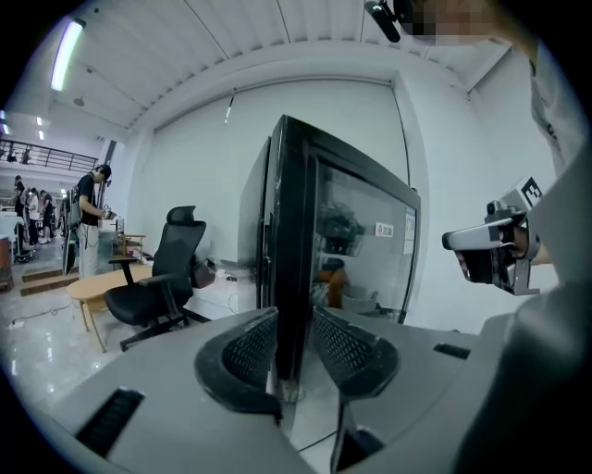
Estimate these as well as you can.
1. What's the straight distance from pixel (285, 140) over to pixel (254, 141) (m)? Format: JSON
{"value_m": 1.315}
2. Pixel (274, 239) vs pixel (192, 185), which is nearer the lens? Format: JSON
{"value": "pixel (274, 239)"}
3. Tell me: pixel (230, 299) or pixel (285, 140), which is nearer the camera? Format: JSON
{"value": "pixel (285, 140)"}
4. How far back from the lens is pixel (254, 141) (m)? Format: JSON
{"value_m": 1.097}
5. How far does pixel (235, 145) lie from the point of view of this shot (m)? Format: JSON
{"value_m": 1.134}
